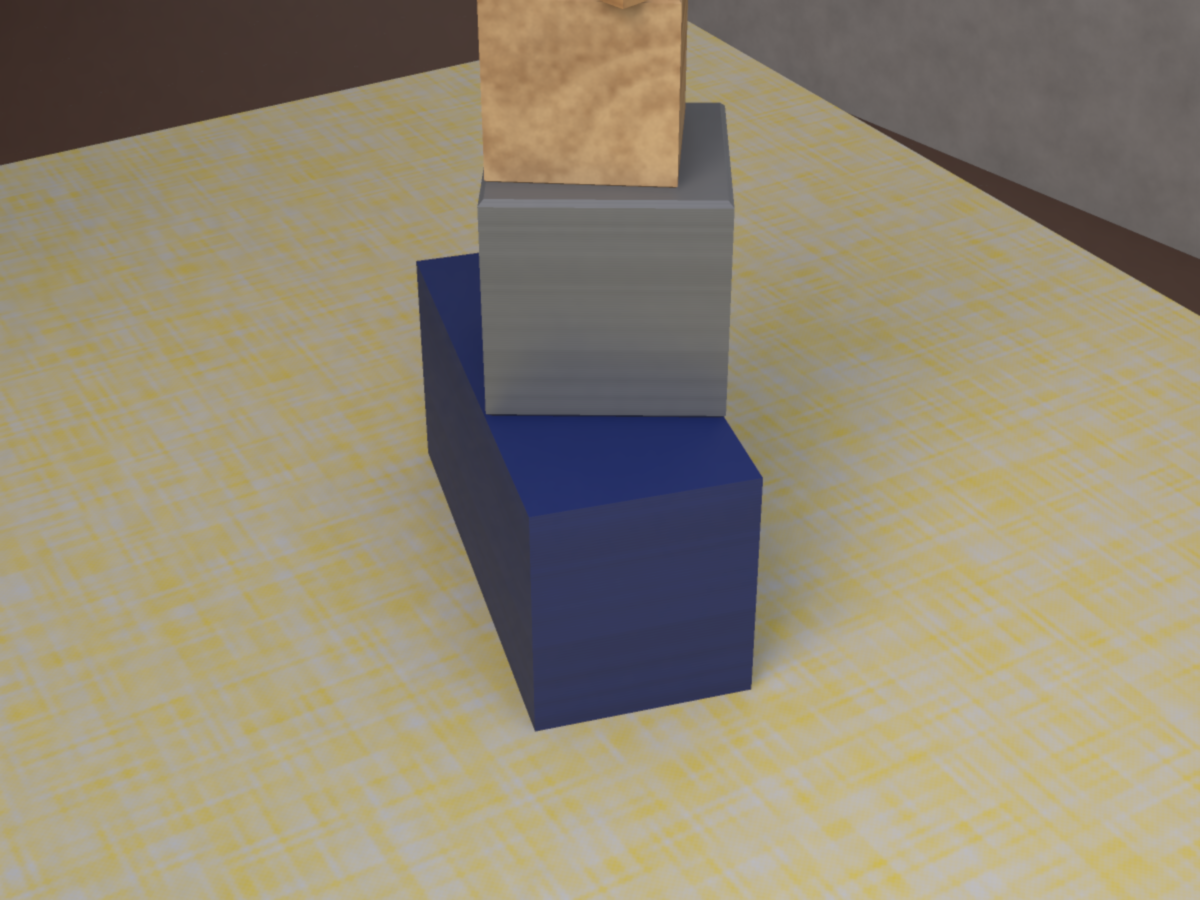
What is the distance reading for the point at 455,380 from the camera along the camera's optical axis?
1.338 ft

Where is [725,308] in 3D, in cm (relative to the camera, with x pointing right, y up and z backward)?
(2.4, 2.7, -36.4)

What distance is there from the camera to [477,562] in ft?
1.369

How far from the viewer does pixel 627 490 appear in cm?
35.8

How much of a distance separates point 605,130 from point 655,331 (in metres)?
0.041

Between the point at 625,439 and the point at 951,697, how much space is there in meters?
0.087

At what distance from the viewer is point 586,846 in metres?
0.354

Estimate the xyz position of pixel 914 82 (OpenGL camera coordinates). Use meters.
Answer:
(0.450, 0.525, -2.698)

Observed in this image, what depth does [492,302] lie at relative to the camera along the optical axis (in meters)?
0.364

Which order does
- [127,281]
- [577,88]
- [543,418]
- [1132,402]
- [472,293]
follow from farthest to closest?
[127,281]
[1132,402]
[472,293]
[543,418]
[577,88]

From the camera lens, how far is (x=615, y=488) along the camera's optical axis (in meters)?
0.359

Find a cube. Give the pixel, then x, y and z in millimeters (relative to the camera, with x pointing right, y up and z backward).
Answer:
(611, 289), at (2, 31, -362)

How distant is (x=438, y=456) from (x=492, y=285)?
95 millimetres

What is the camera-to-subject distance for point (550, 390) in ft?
1.231

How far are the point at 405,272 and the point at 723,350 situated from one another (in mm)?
194

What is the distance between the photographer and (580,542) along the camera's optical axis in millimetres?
358

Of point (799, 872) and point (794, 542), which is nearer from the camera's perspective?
point (799, 872)

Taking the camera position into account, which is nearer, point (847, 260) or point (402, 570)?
point (402, 570)
